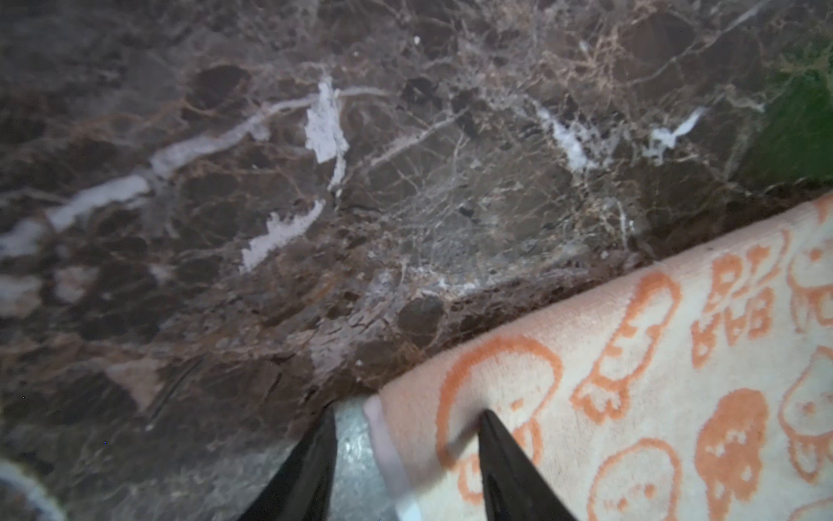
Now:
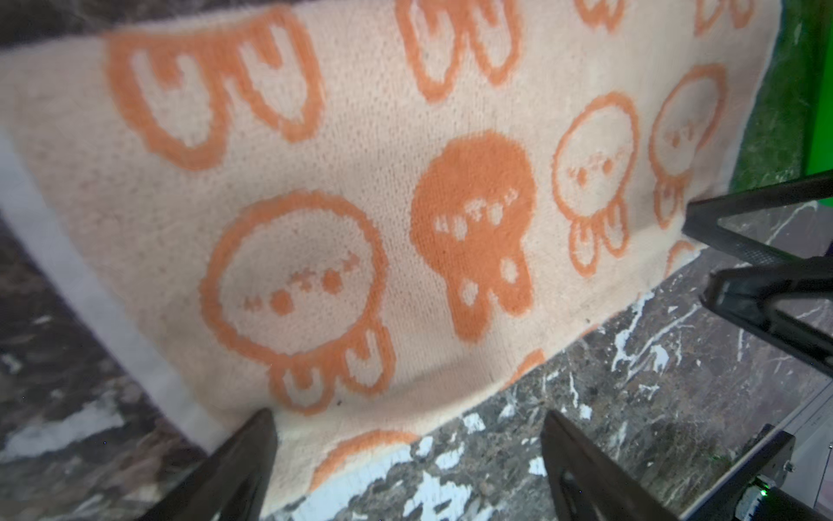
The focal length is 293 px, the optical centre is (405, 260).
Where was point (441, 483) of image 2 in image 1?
out of view
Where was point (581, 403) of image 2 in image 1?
out of view
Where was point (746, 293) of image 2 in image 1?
out of view
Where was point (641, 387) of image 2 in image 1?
out of view
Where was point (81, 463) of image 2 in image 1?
out of view
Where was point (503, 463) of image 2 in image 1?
out of view
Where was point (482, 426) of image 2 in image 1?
out of view
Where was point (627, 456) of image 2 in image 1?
out of view
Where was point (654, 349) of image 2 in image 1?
out of view
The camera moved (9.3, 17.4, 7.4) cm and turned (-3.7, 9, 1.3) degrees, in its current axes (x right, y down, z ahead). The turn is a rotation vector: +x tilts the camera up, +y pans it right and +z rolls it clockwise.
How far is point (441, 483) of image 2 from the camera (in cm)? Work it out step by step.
Same point in image 1: out of view, so can't triangulate
Depth ≈ 14.0 cm
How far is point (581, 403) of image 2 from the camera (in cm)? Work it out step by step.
Same point in image 1: out of view, so can't triangulate
Depth ≈ 17.1 cm
